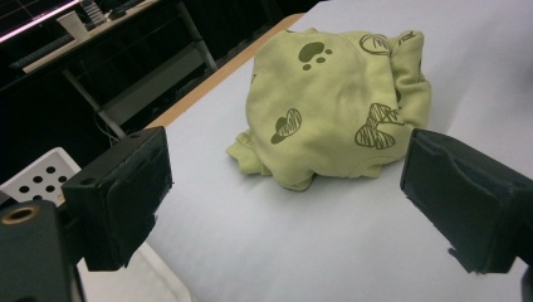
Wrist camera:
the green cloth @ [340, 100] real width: 16 cm
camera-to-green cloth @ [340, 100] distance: 21 cm
